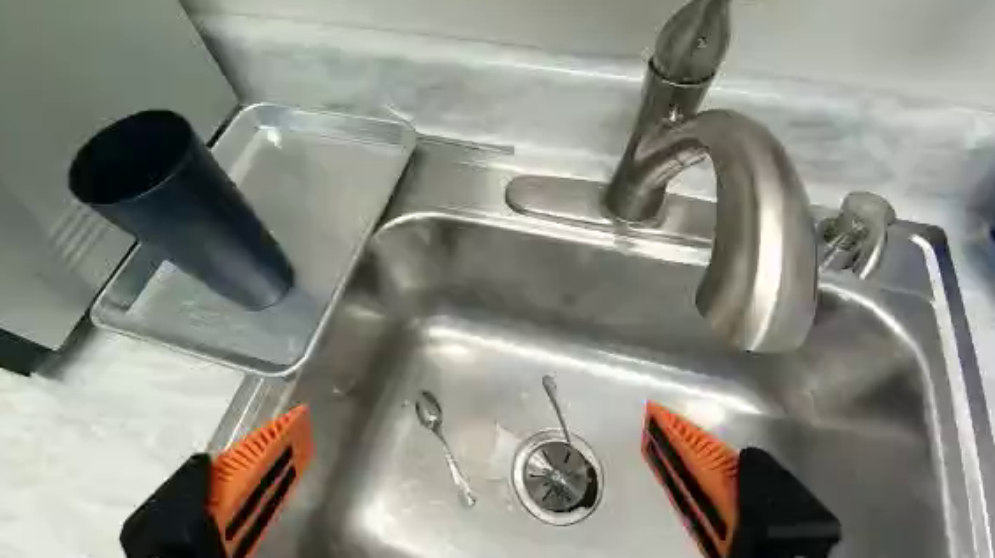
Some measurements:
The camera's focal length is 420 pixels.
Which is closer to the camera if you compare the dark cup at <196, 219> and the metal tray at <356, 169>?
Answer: The dark cup
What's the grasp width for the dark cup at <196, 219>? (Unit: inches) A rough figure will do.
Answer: 3 in
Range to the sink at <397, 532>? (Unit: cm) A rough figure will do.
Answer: 52 cm
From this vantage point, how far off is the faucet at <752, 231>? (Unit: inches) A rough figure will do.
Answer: 8 in
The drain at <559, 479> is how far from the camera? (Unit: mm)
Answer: 535 mm
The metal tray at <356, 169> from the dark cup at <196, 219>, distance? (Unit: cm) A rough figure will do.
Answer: 23 cm
